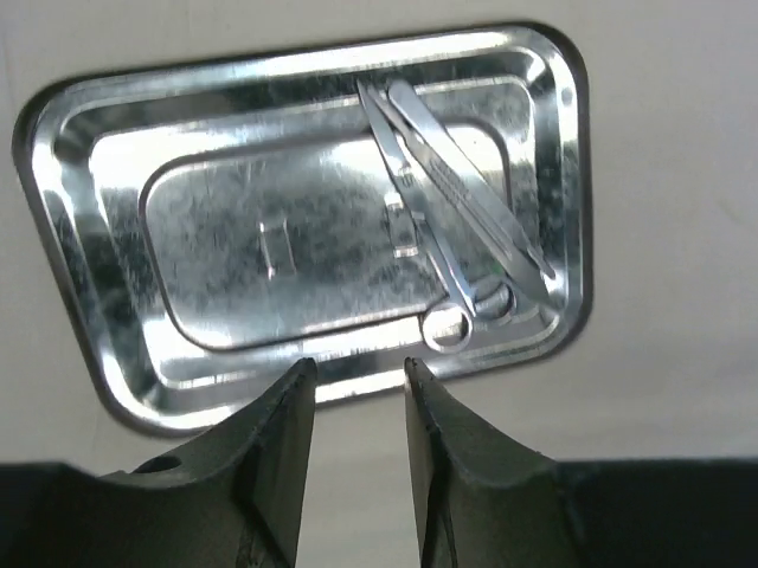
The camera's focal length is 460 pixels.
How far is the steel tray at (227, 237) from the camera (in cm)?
21.9
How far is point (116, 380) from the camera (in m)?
0.218
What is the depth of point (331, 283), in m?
0.226
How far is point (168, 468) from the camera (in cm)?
6.8
